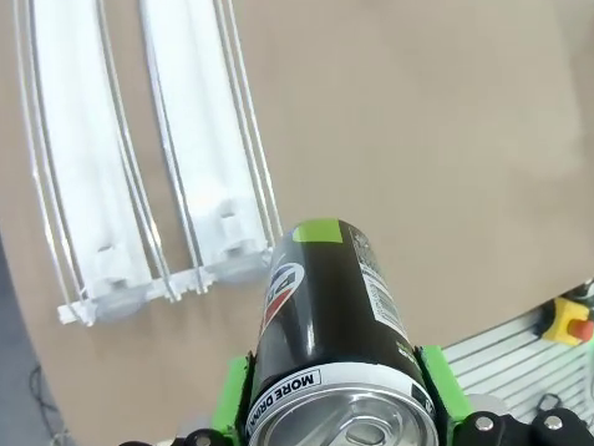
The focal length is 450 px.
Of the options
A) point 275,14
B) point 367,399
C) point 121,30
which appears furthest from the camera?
point 275,14

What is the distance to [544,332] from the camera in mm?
700

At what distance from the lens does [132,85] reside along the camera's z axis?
40.0cm

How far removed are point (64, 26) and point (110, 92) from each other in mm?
88

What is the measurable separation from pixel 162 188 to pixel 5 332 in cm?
117.7

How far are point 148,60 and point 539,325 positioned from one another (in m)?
0.756

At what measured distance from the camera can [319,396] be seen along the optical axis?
4.11 inches

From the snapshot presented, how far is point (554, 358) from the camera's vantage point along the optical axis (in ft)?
2.458

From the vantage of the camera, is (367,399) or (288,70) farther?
(288,70)

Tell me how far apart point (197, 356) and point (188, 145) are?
209 mm

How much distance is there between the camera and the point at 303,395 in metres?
0.105

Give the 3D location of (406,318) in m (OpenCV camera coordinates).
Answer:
(0.126, 0.109, 0.499)

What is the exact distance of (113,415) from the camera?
16.31 inches

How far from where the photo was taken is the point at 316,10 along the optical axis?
0.444m

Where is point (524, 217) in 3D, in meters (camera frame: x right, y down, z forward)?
(0.296, -0.010, 0.535)

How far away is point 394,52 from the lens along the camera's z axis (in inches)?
18.54
